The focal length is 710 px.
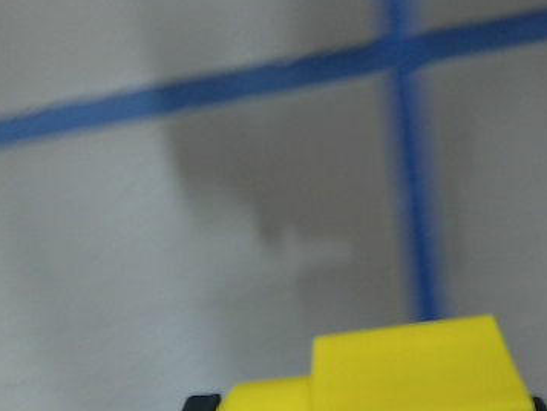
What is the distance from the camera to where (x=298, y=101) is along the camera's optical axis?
0.23 metres

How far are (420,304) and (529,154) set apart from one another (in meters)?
0.06

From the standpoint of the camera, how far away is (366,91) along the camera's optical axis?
0.23m

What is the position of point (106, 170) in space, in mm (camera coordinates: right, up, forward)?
(-56, 12, 243)

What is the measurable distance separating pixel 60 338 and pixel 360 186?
11.7cm

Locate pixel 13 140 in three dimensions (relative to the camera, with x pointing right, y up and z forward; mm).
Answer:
(-86, 22, 240)

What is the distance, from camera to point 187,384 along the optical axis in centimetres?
25.7

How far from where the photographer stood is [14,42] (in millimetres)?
233

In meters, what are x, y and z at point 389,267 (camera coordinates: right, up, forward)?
(0.040, -0.021, 0.243)

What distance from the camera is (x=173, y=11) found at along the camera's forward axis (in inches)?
8.97

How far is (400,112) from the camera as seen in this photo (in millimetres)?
233

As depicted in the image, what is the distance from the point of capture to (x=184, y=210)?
244 mm

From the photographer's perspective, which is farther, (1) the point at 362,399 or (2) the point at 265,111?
(2) the point at 265,111

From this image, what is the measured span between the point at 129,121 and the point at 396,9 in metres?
0.10

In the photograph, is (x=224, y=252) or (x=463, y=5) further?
(x=224, y=252)

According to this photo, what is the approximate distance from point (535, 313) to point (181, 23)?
15.5 cm

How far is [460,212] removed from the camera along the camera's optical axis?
0.24 m

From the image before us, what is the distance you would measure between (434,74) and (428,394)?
0.12 m

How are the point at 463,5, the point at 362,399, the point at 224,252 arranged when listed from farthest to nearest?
the point at 224,252 > the point at 463,5 > the point at 362,399

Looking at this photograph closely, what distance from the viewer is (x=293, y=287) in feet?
0.81

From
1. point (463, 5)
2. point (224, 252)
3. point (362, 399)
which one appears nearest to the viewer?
point (362, 399)

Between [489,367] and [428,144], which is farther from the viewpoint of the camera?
[428,144]

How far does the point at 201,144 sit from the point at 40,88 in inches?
2.16
